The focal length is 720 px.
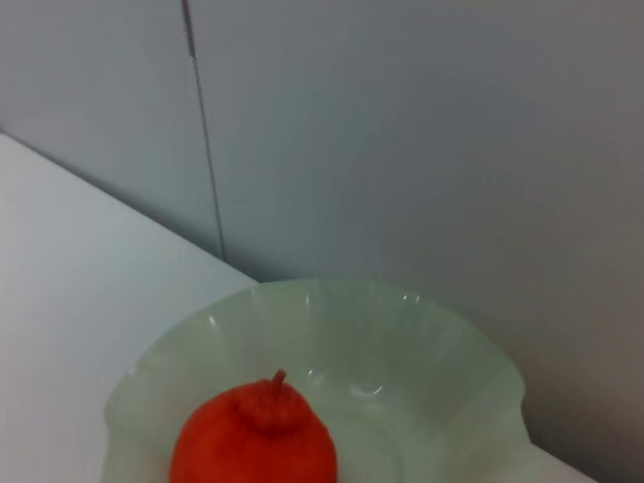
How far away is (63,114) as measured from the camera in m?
0.698

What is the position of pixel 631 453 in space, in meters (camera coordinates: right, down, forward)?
(0.171, 0.118, 0.405)

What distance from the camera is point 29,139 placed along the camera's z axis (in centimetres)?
78.6

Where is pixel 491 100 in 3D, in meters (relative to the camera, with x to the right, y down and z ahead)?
(0.085, -0.071, 0.362)

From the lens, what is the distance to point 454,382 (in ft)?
1.361

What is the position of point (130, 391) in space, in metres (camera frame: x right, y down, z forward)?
(-0.105, 0.082, 0.396)

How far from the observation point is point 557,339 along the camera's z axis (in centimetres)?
40.4

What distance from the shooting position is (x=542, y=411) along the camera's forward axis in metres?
0.437

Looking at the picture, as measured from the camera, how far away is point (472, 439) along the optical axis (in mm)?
387

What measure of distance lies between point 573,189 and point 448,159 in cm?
7.1

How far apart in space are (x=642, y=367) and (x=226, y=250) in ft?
1.116

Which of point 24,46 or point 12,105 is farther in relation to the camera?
point 12,105

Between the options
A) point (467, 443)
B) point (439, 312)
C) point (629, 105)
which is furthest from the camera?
point (439, 312)

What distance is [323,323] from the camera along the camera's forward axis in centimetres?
46.0

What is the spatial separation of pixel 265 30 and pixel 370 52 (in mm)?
84

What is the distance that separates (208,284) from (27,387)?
0.486 feet

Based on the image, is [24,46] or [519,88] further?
[24,46]

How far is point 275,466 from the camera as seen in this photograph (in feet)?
1.147

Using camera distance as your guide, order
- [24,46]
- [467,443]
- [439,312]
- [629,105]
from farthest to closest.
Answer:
[24,46]
[439,312]
[467,443]
[629,105]

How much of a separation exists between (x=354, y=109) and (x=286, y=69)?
5.7 centimetres

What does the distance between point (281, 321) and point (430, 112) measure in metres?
0.161

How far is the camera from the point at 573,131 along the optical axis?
33.9 cm

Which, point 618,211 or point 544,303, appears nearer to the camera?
point 618,211
